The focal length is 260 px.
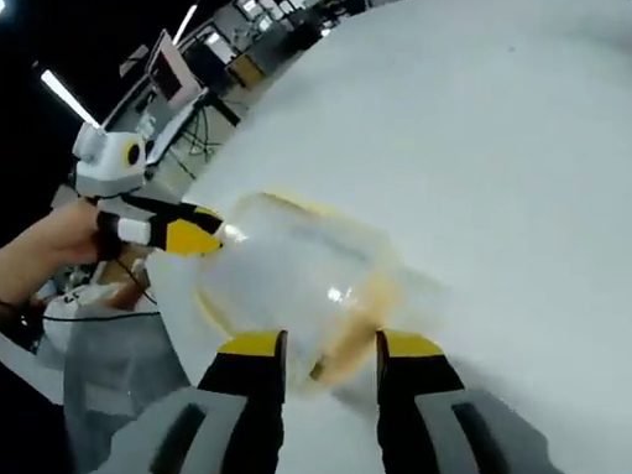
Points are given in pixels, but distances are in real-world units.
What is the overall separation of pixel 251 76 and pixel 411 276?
5.277m

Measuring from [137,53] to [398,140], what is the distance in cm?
596.2

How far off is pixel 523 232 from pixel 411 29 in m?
0.570

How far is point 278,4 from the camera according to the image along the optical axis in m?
3.271

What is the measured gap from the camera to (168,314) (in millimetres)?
388

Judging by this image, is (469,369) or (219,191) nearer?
(469,369)

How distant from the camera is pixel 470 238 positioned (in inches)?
6.93

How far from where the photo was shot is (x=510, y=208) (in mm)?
163

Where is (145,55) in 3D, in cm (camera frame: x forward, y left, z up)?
(353.8, 360.1, 363.4)

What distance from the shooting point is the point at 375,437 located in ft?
0.463

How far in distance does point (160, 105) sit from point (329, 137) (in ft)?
19.487

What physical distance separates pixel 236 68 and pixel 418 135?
5.191m

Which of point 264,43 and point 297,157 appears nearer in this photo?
point 297,157

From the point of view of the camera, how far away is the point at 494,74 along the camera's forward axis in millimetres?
230

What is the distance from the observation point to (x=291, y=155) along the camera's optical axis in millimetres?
405

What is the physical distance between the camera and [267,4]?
12.613ft

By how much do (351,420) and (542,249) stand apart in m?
0.184

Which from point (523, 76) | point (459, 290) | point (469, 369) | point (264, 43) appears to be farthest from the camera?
point (264, 43)

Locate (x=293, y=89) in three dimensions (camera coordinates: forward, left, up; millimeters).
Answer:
(610, 61, 386)

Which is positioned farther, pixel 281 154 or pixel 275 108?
pixel 275 108

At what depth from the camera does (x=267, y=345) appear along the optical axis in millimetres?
96

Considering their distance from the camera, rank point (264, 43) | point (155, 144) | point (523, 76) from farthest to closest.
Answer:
1. point (264, 43)
2. point (155, 144)
3. point (523, 76)

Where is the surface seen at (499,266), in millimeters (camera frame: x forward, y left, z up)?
(152, -129, -24)
